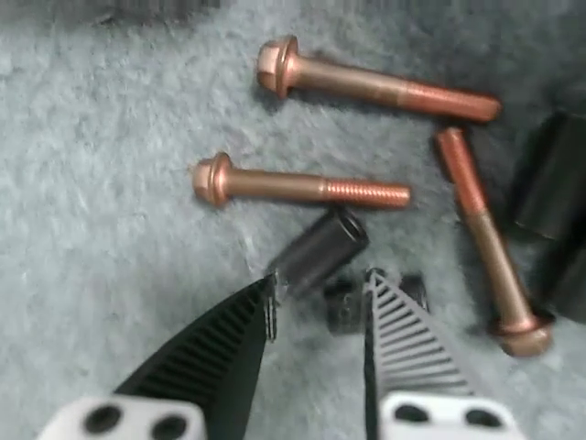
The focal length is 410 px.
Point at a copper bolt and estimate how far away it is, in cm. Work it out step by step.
Location: (218, 181)
Edges: (192, 178), (368, 180)
Size in the image = sqrt((368 - 192)**2 + (180 - 178)**2) = 176 px
True size ~ 6.1 cm
Distance = focal length * true size / size in the image = 410 * 6.1 / 176 = 14.2 cm
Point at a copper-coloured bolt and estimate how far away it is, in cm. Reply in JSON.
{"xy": [281, 69], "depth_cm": 12.9}
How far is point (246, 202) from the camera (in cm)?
15.6
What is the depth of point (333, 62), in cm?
13.2
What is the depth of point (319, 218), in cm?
14.6
